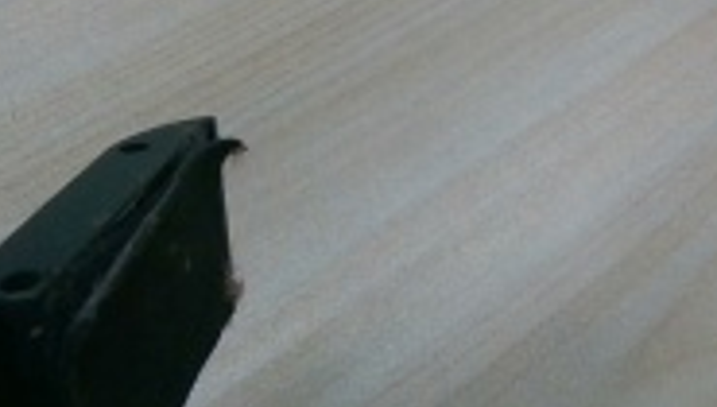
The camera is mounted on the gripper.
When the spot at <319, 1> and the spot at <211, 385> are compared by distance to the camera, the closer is the spot at <211, 385>.
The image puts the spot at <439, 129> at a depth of 5.9 in.
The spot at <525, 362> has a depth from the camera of 5.1 in.
